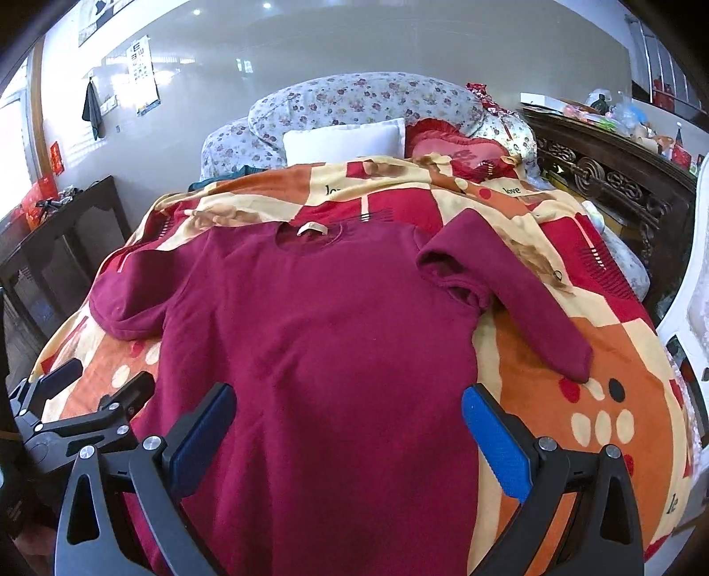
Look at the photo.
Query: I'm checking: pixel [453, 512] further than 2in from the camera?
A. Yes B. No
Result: A
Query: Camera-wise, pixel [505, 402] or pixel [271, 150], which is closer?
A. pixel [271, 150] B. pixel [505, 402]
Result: B
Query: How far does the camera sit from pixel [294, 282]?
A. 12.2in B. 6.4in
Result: A
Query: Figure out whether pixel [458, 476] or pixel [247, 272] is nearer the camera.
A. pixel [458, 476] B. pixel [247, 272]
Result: A
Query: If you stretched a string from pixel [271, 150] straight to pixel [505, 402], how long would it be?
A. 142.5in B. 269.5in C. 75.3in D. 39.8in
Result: D
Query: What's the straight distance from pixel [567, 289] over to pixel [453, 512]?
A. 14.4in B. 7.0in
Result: A
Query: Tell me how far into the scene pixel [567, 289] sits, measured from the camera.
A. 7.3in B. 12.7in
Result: B
